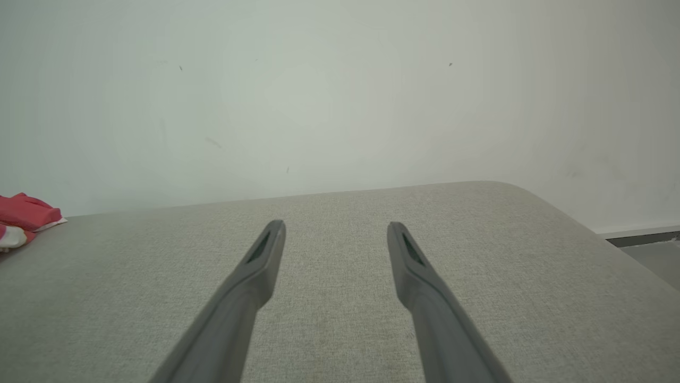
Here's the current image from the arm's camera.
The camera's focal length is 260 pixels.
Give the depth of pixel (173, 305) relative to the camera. 243 millimetres
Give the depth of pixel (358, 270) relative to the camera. 270 millimetres
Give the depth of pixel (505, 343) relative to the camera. 196 millimetres
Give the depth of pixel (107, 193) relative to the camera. 670 millimetres
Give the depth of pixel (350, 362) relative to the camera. 191 millimetres
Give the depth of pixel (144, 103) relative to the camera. 572 millimetres
